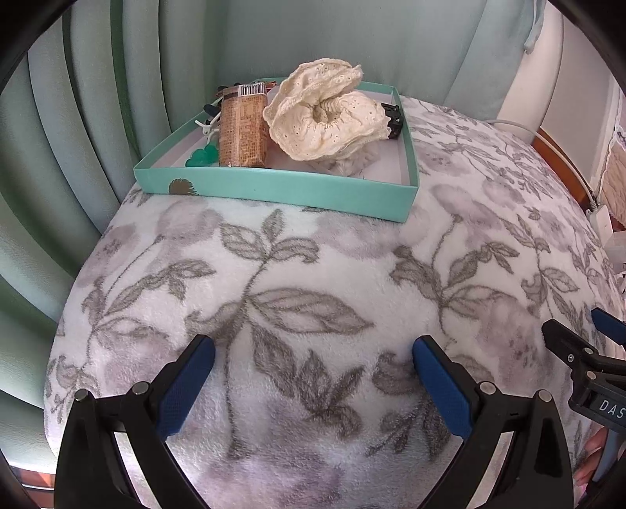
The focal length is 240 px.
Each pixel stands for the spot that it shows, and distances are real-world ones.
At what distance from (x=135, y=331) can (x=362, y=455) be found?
13.5cm

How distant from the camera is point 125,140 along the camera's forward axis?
0.551 ft

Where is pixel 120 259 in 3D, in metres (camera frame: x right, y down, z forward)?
(-0.142, -0.007, 0.137)

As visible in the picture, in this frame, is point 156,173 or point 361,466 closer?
point 361,466

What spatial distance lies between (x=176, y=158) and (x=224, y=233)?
0.142 metres

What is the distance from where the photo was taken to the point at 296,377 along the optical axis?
0.099 meters

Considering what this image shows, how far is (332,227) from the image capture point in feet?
0.488

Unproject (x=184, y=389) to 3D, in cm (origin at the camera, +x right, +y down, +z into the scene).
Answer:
(-4.8, 4.6, 7.4)

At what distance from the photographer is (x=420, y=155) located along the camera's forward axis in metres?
0.206

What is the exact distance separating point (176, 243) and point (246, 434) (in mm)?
123

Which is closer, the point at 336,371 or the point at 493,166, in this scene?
the point at 336,371

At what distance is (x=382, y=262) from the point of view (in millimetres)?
133

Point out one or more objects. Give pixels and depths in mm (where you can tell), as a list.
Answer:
- black clip (393, 118)
- teal tray (281, 192): 150 mm
- white clip (209, 128): 188 mm
- brown snack bar (242, 129): 154 mm
- cream lace scrunchie (324, 113)
- green clip (202, 156): 187 mm

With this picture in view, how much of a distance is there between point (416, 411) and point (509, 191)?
0.793 ft

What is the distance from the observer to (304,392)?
0.313ft

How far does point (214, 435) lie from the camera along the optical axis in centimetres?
8.2

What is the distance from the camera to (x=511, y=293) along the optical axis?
0.388 ft

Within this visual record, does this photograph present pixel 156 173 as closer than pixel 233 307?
No
